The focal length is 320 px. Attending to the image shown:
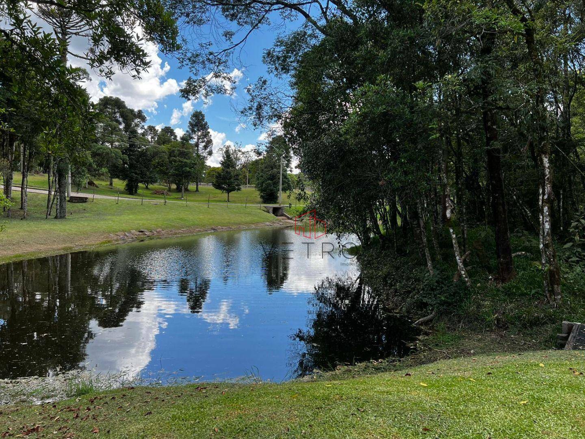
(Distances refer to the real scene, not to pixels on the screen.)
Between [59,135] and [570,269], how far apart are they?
40.5 ft

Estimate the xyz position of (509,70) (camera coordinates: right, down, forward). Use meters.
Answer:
(5.47, -3.74, 8.18)

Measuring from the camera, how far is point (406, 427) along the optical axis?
3.37 metres

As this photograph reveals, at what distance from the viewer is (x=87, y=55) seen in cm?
490

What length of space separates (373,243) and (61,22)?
17070 mm

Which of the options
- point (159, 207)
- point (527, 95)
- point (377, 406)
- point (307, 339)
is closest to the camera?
point (377, 406)

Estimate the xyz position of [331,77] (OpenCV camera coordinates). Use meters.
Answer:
(1.37, -4.96, 11.35)

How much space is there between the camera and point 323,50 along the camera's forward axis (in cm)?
1116

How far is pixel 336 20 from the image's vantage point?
10750 millimetres

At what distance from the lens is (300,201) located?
1507 cm

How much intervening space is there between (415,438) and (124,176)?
59461 mm

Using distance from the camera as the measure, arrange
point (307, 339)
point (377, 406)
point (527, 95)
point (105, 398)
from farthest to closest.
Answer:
1. point (307, 339)
2. point (527, 95)
3. point (105, 398)
4. point (377, 406)

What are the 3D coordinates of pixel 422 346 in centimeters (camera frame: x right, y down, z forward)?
(326, 319, 812)

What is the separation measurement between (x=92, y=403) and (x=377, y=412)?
4.04 m

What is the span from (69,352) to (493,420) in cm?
869

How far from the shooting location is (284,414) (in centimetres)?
385

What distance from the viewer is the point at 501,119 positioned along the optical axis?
11.5m

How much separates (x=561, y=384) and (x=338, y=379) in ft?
11.5

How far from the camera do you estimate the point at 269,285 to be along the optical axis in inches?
603

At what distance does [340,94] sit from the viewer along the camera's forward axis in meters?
11.4

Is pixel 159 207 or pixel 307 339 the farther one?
pixel 159 207

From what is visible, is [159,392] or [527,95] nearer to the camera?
[159,392]

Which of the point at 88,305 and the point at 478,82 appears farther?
the point at 88,305
